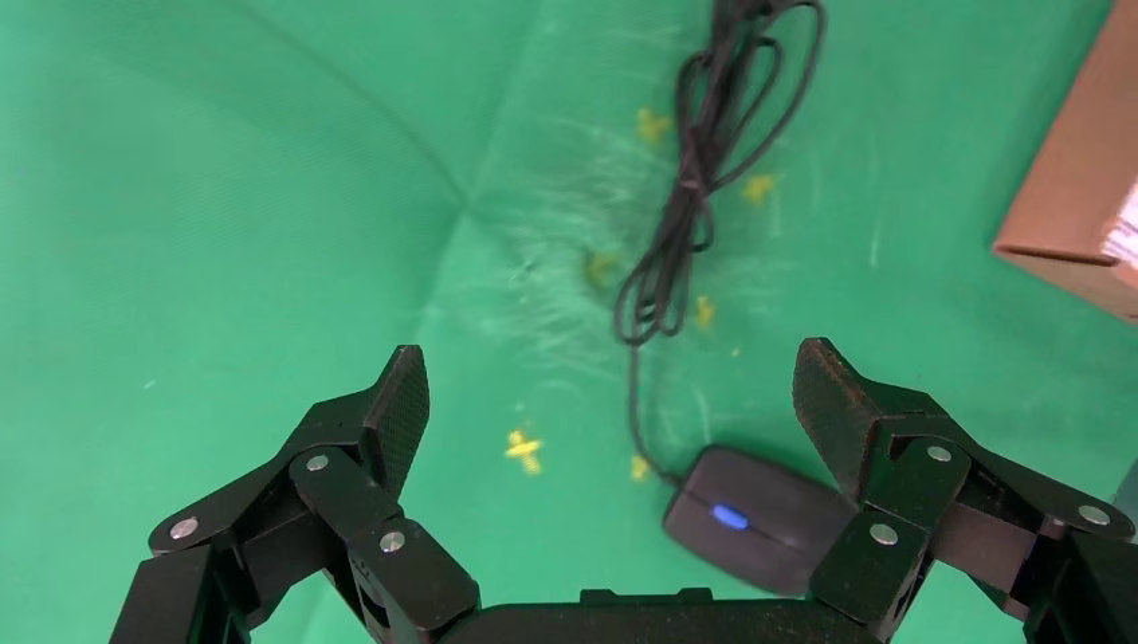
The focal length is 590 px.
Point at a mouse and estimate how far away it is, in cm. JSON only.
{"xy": [756, 517], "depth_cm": 28.2}
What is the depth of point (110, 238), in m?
0.19
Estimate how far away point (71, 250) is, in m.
0.19
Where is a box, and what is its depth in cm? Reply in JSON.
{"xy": [1068, 235], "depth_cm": 25.3}
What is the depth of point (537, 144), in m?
0.22
